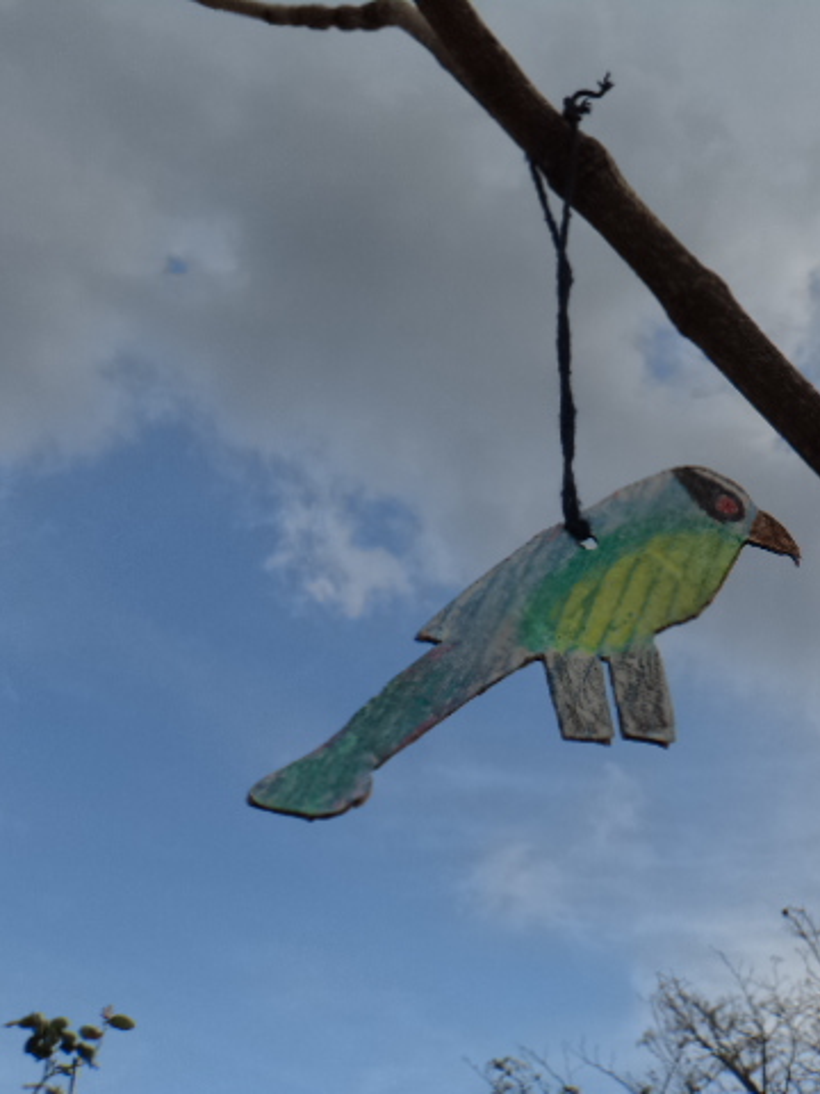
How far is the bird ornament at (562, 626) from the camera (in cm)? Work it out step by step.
Edge pixels: (310, 820), (722, 474)
True size ≈ 19.8 cm
Size in pixels = √((722 - 310)² + (820 - 474)²) = 538 px
Focal length ≈ 1160 px
Distance from the camera = focal length · true size / size in pixels = 1160 · 19.8 / 538 = 42.7 cm
